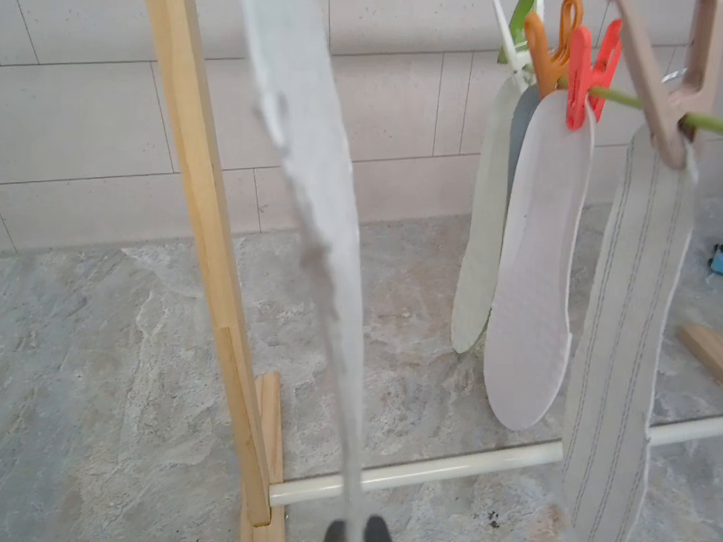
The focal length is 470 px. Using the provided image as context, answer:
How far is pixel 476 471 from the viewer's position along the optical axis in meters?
0.332

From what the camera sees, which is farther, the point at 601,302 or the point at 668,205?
the point at 601,302

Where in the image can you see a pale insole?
(480, 233)

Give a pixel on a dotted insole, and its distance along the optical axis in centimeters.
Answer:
(539, 262), 29.7 centimeters

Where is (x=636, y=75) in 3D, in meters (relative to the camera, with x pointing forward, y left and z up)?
(0.172, -0.100, 0.067)

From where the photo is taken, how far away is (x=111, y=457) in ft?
1.174

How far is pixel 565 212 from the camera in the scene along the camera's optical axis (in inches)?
10.99

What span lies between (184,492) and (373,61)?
447 mm

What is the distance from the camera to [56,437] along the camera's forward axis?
1.213 ft

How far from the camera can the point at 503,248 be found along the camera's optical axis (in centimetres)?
31.8

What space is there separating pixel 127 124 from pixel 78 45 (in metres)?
0.084

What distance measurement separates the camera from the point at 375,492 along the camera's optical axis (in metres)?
0.340

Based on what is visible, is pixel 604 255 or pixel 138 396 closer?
pixel 604 255

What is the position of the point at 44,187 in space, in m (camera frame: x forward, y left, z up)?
(0.553, 0.373, 0.093)

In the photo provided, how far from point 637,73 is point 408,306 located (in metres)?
0.342

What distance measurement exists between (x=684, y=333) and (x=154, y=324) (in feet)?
1.701

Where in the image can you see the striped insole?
(300, 79)

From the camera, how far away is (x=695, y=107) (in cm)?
17.5

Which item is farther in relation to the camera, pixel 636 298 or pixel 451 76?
pixel 451 76

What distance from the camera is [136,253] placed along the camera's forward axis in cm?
55.7
